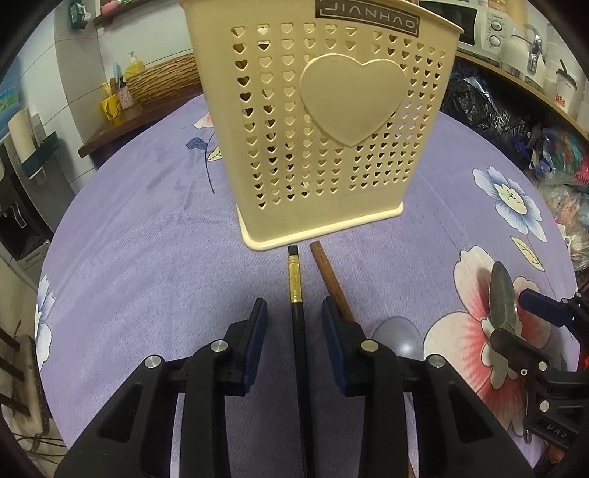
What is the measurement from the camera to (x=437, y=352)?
0.10m

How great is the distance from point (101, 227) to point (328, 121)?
24.1 cm

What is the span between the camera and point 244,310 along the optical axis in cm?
12.7

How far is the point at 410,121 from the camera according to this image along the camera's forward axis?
4.03 inches

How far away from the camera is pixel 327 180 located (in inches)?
4.94

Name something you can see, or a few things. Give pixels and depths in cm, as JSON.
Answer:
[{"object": "black chopstick", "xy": [299, 331], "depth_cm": 11.7}, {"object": "purple floral tablecloth", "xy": [147, 265], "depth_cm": 14.7}, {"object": "cream perforated utensil holder", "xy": [324, 139], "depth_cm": 10.2}, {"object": "brown wooden chopstick", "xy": [329, 281], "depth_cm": 13.5}, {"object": "woven basket", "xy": [161, 81], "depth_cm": 46.0}]

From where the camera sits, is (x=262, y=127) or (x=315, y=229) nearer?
(x=262, y=127)

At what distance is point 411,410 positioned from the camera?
0.284ft

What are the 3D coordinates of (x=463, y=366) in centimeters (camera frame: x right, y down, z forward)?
(10.5, 7.4, 9.7)

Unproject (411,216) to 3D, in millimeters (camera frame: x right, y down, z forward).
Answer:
(98, -25, 171)

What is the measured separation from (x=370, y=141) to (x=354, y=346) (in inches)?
4.03

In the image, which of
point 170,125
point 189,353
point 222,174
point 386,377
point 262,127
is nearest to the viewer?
point 386,377

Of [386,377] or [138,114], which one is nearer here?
[386,377]

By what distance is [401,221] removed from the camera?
0.552 ft

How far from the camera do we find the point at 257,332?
9.4 cm

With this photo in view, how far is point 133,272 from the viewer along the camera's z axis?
14.2cm

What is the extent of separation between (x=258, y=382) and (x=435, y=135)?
15.31 inches

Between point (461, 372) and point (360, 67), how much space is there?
17.3cm
